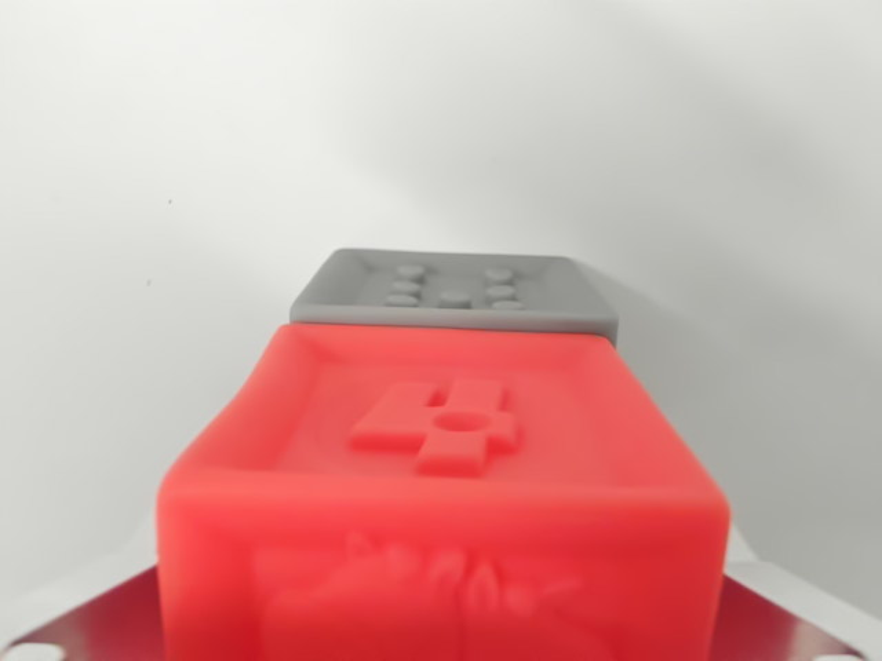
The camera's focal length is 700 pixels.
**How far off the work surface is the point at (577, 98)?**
0.0 cm.

